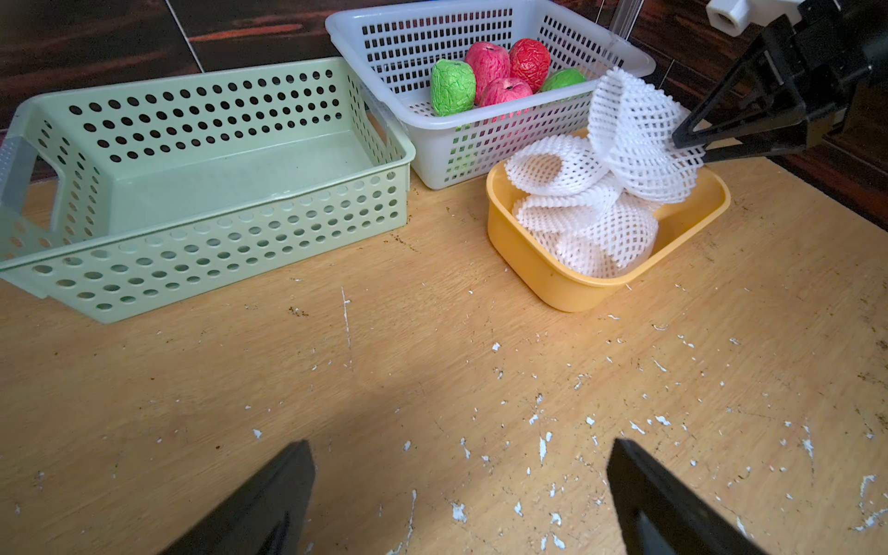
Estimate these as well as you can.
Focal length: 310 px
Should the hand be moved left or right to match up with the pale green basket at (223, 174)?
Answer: Left
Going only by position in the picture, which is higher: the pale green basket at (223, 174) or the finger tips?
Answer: The pale green basket at (223, 174)
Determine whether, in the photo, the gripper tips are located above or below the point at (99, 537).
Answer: Above
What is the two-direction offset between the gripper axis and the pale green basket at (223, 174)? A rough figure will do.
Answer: Left: 26 cm; up: 3 cm
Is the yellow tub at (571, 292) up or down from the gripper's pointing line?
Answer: Down
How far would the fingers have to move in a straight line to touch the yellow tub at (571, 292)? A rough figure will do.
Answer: 20 cm
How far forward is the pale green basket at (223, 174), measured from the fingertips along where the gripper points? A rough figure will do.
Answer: 31 cm
